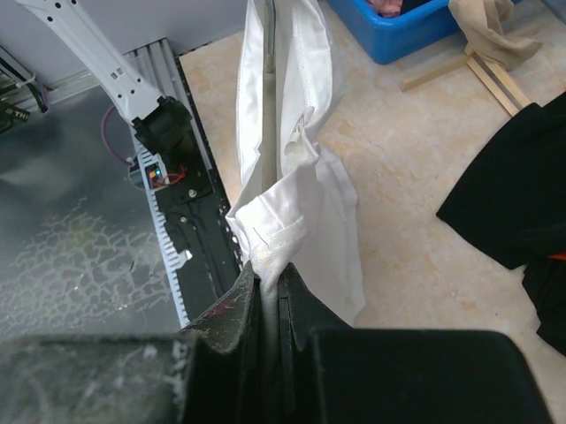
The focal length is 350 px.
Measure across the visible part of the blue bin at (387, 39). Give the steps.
Physical size ≈ 19.5 cm
Edge pixels: (351, 32), (455, 32)
Size in pixels = 455 − 351 = 104 px
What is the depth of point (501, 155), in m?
0.546
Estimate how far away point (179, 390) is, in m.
0.030
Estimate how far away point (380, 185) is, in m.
0.583
